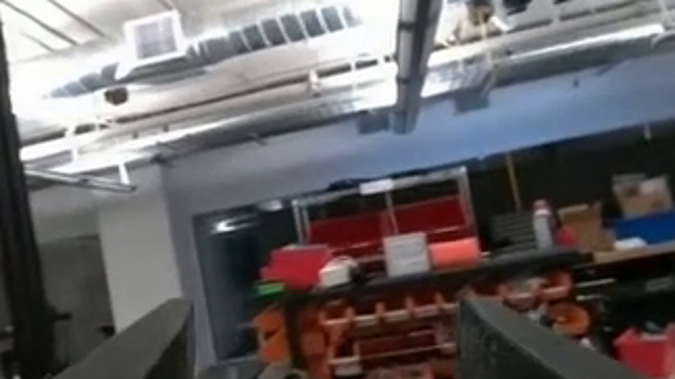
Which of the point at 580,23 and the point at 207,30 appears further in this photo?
the point at 580,23

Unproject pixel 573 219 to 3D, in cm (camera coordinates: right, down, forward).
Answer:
(167.6, 22.3, 505.4)

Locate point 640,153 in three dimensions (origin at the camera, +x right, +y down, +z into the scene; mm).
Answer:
(2150, -256, 5105)

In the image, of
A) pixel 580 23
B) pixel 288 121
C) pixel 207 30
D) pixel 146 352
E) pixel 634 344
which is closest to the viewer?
pixel 146 352

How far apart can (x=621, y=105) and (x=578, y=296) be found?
3224 mm

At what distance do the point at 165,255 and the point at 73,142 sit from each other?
3.800ft

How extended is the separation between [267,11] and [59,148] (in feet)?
7.087

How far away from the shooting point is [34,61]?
4.287m

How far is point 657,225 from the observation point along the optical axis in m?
4.931

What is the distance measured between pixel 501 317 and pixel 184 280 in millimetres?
5375

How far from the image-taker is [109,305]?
519.5 cm

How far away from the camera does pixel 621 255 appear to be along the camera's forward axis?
4.719 meters

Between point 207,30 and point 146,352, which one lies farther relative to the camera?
point 207,30

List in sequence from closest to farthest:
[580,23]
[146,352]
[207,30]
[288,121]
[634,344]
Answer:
[146,352] → [634,344] → [207,30] → [580,23] → [288,121]

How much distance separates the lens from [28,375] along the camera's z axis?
0.728 metres

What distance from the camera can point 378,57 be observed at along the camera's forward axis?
506.8 centimetres

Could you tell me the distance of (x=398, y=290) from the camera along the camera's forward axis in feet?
7.960

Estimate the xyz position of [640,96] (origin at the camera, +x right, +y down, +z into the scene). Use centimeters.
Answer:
(220.0, -67.6, 523.6)

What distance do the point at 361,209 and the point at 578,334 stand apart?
3.007 meters

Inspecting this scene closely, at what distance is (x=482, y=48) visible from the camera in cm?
486.2

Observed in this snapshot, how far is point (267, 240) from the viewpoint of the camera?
532.5 cm

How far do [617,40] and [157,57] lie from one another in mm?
3223

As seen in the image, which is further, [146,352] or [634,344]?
[634,344]
